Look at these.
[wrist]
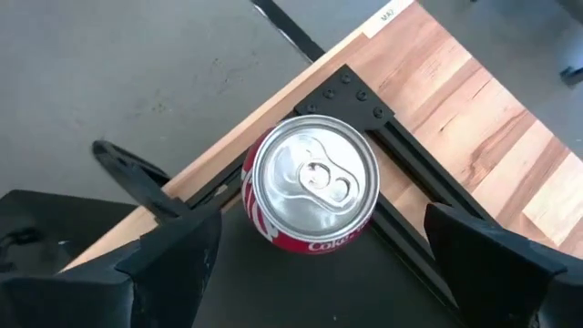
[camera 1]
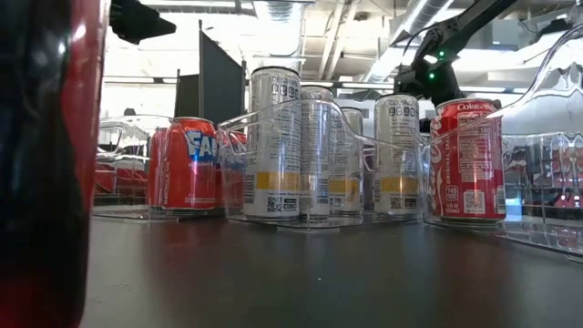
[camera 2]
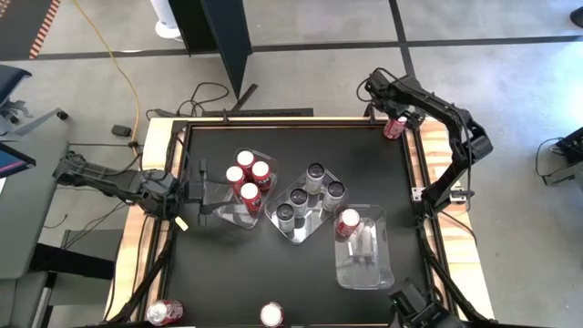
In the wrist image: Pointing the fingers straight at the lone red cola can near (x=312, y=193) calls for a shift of 3 mm to the left and 3 mm up.
